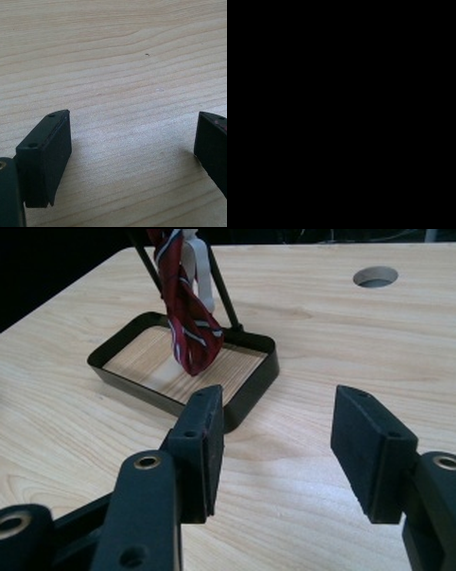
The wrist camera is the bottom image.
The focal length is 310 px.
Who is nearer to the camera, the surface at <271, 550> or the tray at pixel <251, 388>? The surface at <271, 550>
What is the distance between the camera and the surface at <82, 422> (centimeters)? ~32.8 centimeters
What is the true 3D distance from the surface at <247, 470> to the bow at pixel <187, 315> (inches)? ~4.7 inches
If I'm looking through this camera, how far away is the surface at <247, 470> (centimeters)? ~23.1 centimeters
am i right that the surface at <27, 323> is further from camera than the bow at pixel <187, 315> Yes
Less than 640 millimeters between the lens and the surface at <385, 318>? Yes
